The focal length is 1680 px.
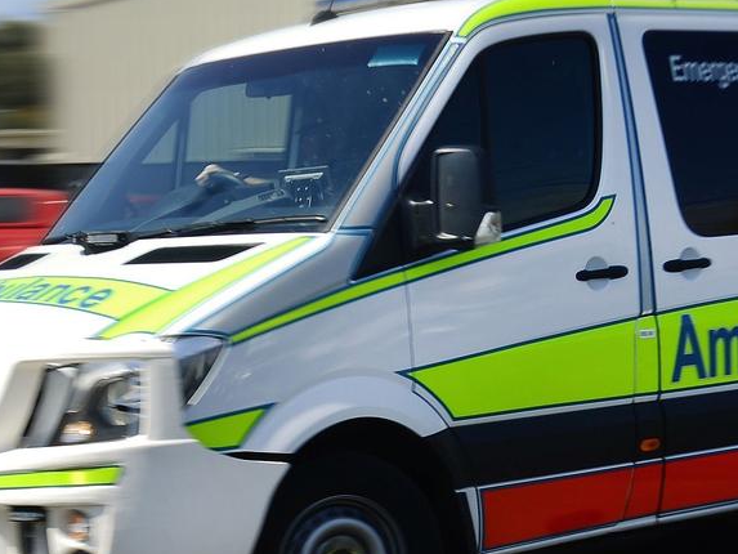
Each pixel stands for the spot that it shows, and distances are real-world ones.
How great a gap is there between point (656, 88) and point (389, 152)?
1349 mm

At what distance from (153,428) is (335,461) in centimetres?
75

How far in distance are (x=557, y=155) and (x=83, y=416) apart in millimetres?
2069

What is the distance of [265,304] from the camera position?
17.5 feet

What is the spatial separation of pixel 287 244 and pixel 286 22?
2073 centimetres

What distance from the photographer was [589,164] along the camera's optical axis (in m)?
6.25

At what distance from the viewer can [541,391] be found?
19.8 feet

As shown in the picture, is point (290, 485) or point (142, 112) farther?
point (142, 112)

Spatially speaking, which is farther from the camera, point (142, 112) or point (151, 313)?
point (142, 112)

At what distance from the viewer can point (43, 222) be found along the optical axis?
2075 cm

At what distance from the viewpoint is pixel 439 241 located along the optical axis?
5745 mm

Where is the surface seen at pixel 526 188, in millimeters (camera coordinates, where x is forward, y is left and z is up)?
(6074, -571, 321)

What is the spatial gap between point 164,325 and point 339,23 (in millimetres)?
1838

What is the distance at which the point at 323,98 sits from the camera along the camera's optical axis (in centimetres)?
617

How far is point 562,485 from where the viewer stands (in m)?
6.10

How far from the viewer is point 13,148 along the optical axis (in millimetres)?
30376

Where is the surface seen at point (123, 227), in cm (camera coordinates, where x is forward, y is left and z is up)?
(626, 92, 19)

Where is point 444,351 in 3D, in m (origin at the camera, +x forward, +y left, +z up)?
(5.76, -0.26, -0.25)

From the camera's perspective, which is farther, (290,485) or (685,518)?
(685,518)

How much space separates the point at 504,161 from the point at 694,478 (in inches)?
59.6

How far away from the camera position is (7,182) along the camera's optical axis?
23438 mm
